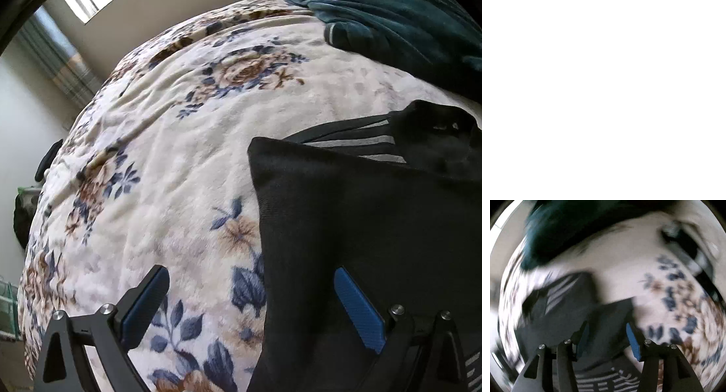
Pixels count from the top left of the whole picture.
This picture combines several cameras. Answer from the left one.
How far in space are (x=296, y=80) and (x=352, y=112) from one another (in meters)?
0.09

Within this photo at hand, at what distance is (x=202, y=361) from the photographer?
0.410 feet

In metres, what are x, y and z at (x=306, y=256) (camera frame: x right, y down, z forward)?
(0.047, 0.043, 0.135)

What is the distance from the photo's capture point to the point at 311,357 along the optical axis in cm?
10.3

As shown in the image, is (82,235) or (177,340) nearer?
(177,340)

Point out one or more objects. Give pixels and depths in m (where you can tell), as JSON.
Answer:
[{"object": "small black garment", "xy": [380, 234], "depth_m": 0.126}, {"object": "room floor", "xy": [10, 361]}, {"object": "dark teal plush blanket", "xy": [413, 27]}, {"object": "floral blanket", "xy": [183, 142], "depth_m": 0.248}]

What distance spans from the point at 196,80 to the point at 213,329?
0.37 metres

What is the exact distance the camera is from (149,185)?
0.23 metres

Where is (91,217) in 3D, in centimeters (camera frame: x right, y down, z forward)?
(-22.4, 2.9, 24.0)

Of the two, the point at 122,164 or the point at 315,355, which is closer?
the point at 315,355

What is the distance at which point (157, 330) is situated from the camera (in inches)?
5.77

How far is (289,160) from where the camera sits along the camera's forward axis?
166mm

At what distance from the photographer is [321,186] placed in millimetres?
150

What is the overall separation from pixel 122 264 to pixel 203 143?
0.17m

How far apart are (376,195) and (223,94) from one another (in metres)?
0.24

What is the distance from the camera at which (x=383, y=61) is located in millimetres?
217

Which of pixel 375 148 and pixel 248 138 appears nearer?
pixel 375 148

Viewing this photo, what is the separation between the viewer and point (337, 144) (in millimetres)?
173
